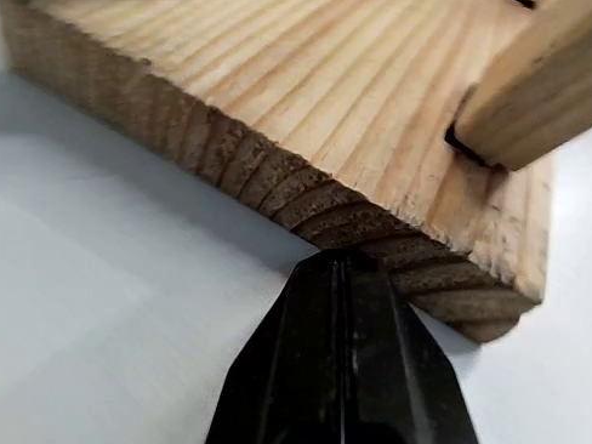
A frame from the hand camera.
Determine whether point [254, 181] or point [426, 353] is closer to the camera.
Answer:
point [426, 353]
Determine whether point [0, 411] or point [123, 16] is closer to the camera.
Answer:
point [0, 411]
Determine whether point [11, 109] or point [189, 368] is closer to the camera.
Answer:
point [189, 368]
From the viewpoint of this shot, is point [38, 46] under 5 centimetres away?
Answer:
no
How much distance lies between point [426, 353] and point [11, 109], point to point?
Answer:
about 11.6 centimetres
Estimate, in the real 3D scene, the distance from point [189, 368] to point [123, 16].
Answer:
about 8.4 centimetres
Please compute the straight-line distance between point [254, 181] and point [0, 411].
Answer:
about 6.7 centimetres
